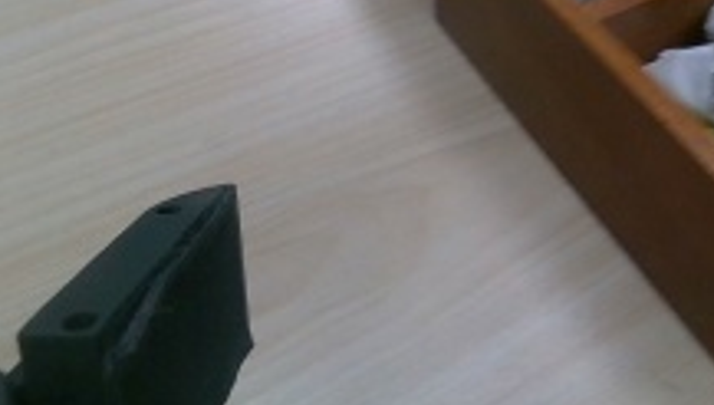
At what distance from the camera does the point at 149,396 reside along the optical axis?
2.90 inches

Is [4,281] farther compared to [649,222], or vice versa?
[4,281]

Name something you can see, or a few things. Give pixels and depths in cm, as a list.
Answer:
- wooden tea box [653, 139]: 15.6 cm

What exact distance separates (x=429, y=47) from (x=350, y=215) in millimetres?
71

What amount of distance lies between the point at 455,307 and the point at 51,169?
125mm

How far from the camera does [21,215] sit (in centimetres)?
21.0

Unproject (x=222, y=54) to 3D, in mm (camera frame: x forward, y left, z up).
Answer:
(242, 44, 49)

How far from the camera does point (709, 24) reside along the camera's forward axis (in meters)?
0.177

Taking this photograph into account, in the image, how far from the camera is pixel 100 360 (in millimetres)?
67

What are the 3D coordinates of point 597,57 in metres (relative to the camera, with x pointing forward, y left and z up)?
(0.162, -0.056, 0.034)

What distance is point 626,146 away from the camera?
0.547 ft

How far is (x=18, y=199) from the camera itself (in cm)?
21.3

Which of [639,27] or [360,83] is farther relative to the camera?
[360,83]

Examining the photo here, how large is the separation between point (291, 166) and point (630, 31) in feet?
0.335

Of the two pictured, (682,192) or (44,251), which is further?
(44,251)

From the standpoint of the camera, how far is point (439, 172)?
20.9 cm

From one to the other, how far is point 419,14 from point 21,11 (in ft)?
0.458

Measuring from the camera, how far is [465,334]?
0.591 ft
